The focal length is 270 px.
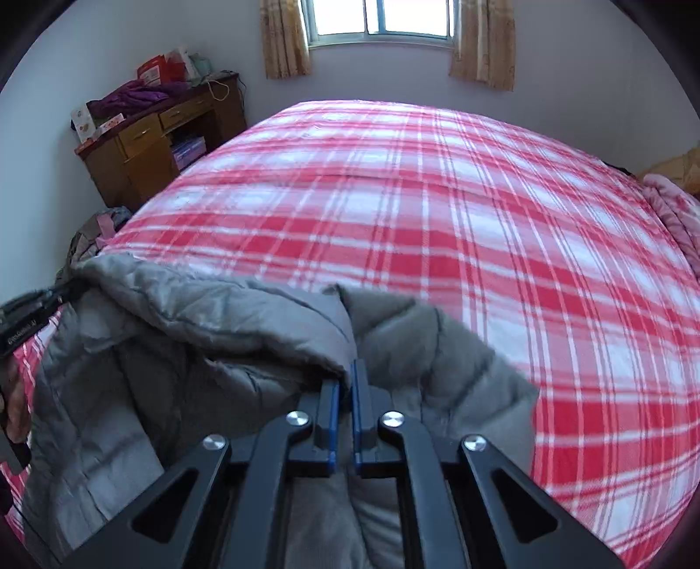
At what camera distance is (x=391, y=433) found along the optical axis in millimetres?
69

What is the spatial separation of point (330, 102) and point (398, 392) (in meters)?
1.055

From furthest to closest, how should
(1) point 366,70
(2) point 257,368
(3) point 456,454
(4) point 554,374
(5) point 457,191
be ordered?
1. (1) point 366,70
2. (5) point 457,191
3. (4) point 554,374
4. (2) point 257,368
5. (3) point 456,454

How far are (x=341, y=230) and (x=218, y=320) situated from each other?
21.4 centimetres

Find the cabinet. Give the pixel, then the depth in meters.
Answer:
[145,148], 0.975 meters

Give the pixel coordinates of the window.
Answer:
[380,17]

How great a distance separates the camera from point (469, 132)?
0.559 meters

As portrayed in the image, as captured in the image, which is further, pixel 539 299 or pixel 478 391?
pixel 539 299

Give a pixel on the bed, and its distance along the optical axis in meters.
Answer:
(437,218), 0.304 meters

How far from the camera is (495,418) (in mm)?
134

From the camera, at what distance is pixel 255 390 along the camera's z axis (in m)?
0.108

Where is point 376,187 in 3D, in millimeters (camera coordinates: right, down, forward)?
(50, -160, 359)

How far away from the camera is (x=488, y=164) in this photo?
0.421 metres

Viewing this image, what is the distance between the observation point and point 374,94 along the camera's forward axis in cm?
136.5

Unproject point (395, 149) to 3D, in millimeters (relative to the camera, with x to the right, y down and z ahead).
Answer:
(104, -292, 458)

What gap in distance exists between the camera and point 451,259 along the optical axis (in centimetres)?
25.8

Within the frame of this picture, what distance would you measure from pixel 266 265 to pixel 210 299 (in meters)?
0.156

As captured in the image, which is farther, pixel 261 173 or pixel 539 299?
pixel 261 173

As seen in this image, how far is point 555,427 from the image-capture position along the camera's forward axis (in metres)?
0.144

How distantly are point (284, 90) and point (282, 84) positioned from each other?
0.050 metres
